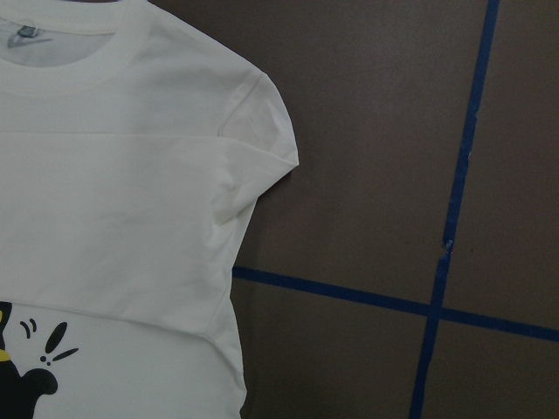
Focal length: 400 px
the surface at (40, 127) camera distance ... 34.4 cm
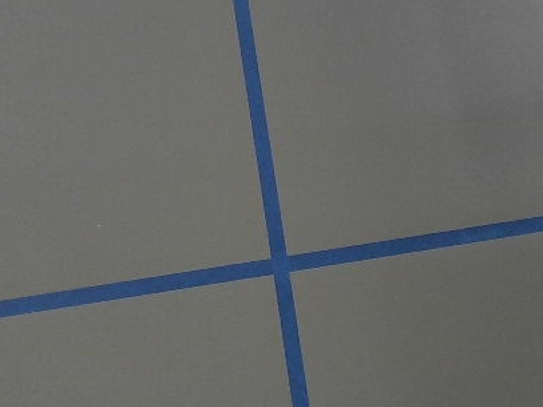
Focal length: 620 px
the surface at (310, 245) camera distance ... 39.0 cm
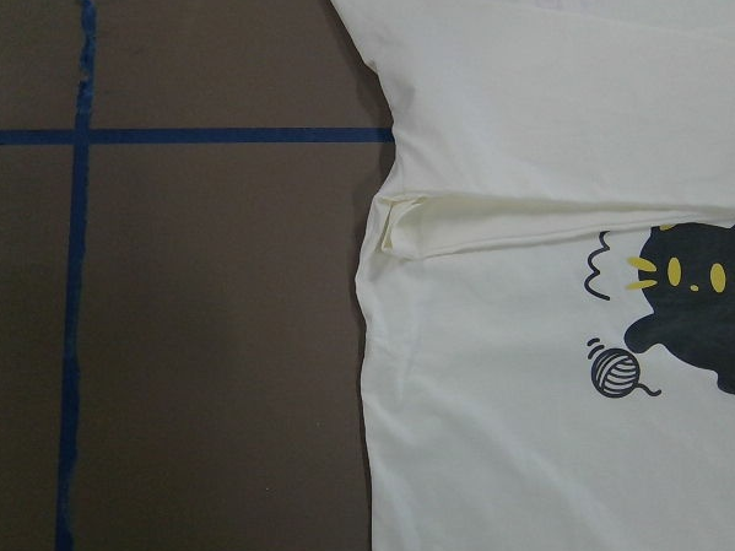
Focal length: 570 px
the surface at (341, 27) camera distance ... 39.1 cm
